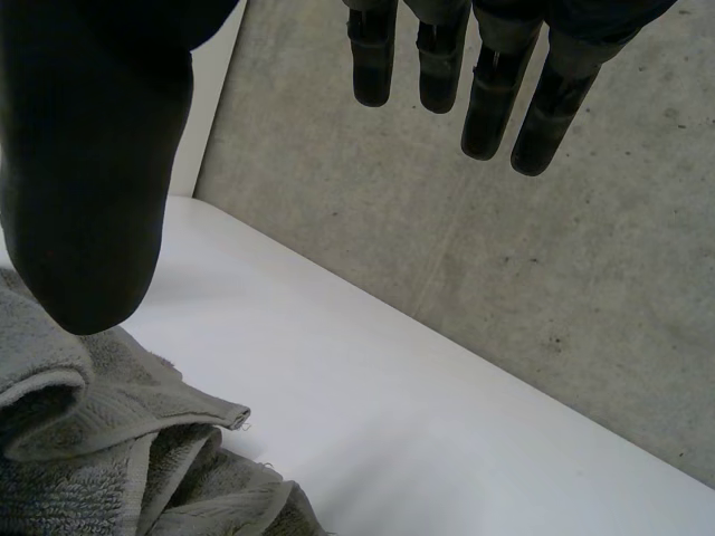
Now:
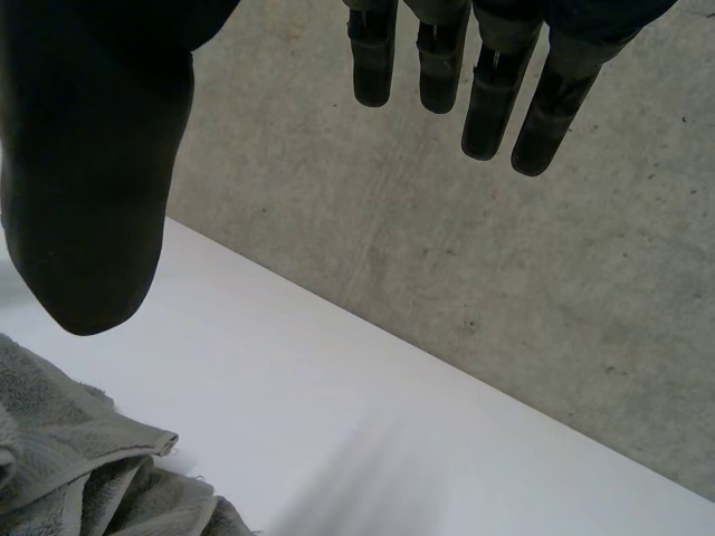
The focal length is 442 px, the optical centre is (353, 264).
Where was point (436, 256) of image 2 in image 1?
[519, 264]
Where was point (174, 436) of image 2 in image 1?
[246, 410]
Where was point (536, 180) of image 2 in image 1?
[640, 182]
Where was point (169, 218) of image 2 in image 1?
[239, 221]
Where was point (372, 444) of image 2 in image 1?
[454, 457]
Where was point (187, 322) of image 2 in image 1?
[255, 313]
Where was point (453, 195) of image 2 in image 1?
[540, 199]
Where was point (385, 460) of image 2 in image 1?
[470, 476]
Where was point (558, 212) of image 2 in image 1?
[665, 218]
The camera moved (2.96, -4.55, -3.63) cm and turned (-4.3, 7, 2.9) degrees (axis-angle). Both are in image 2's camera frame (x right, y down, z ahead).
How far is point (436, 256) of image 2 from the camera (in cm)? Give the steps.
Same point in image 1: (519, 264)
Lens distortion: small
With the camera's turn undone = (519, 264) rotated by (4.3, -7, -2.9) degrees = (459, 225)
Disparity in y = 225 − 256 = -31 px
Pixels from centre = 225 − 264 = -39 px
Depth = (focal length × move down − pixels from centre × move ahead) / disparity = (442 × (-4.55) − (-39) × (-3.63)) / (-31) = (-2011.1 − 141.57) / (-31) = -2152.67 / (-31) = 69.4 cm
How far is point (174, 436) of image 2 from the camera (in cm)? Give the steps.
Same point in image 1: (246, 410)
Lens distortion: small
With the camera's turn undone = (246, 410) rotated by (4.3, -7, -2.9) degrees = (197, 385)
Disparity in y = 385 − 436 = -51 px
Pixels from centre = 385 − 264 = 121 px
Depth = (focal length × move down − pixels from centre × move ahead) / disparity = (442 × (-4.55) − 121 × (-3.63)) / (-51) = (-2011.1 − (-439.23)) / (-51) = -1571.87 / (-51) = 30.8 cm
